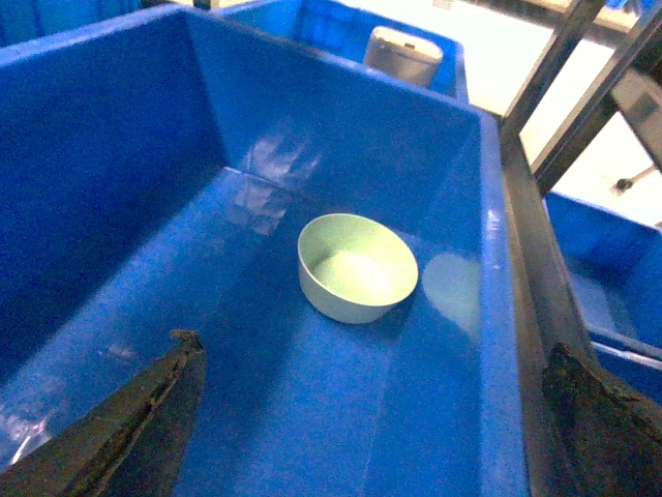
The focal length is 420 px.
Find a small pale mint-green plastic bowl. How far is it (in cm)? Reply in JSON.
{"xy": [357, 268], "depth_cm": 45.0}
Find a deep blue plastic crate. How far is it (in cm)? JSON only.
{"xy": [167, 170], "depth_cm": 48.8}
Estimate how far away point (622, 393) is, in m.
0.08
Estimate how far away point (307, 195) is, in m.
0.53
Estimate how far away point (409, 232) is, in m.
0.52
